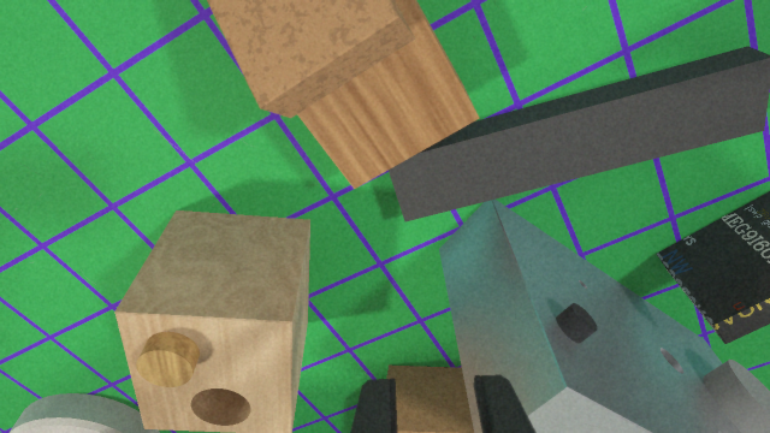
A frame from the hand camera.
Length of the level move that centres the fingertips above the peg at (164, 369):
10.4cm
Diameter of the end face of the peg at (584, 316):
1.2cm
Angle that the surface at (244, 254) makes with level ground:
90°
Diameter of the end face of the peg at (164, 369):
2.0cm
